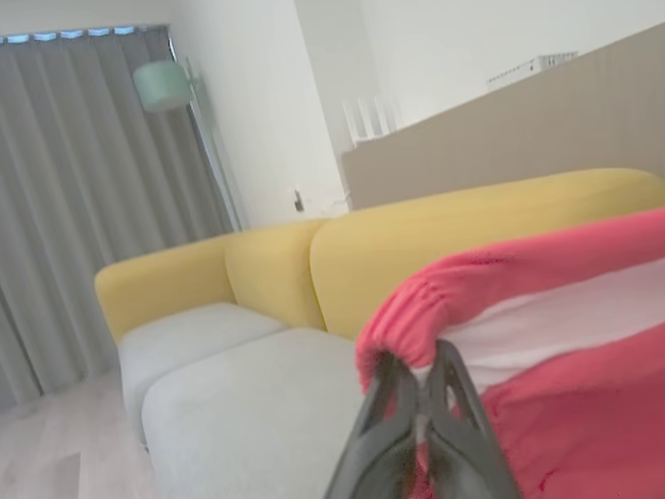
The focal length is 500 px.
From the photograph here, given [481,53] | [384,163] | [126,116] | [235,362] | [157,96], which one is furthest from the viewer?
[126,116]

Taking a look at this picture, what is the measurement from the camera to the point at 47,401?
3111mm

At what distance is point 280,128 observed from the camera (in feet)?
7.819

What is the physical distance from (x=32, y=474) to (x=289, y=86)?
182.3 centimetres

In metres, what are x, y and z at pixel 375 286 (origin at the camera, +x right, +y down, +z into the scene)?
(0.111, 0.096, 1.282)

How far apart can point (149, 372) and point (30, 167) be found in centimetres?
224.0

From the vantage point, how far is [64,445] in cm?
224.2

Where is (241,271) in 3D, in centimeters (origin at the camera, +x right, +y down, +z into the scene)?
(-42.1, 11.1, 248.3)

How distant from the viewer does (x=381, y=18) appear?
6.427ft

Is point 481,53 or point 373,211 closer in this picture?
point 373,211

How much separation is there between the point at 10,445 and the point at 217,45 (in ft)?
7.229

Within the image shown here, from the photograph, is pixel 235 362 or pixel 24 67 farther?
pixel 24 67

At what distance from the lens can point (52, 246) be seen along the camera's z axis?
337.4cm

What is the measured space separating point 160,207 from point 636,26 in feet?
10.318

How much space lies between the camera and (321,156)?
2.089m

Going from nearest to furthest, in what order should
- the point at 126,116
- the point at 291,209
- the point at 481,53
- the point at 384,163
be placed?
1. the point at 481,53
2. the point at 384,163
3. the point at 291,209
4. the point at 126,116

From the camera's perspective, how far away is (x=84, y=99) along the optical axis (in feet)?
11.467

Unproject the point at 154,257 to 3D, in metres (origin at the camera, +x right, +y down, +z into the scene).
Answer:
(-0.929, 0.052, 2.855)

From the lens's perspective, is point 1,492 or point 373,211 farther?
point 1,492

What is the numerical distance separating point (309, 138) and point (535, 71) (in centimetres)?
117.2

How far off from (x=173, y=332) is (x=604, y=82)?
1.824 m

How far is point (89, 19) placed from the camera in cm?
348.4

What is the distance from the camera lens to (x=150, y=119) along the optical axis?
143.27 inches
